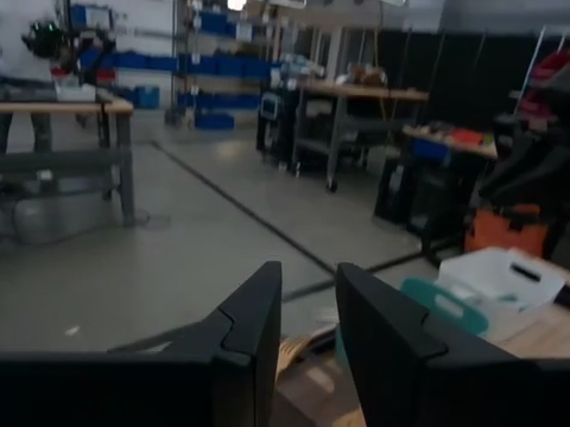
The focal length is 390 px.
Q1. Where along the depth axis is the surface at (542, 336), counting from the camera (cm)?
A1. 65.0 cm

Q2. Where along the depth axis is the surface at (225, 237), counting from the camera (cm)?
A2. 275.1 cm

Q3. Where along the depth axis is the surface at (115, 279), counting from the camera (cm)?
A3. 210.5 cm

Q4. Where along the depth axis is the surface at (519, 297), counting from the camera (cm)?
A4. 73.7 cm

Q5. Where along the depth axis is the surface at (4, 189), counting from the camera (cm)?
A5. 236.2 cm

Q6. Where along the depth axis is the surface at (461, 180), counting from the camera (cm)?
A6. 300.5 cm

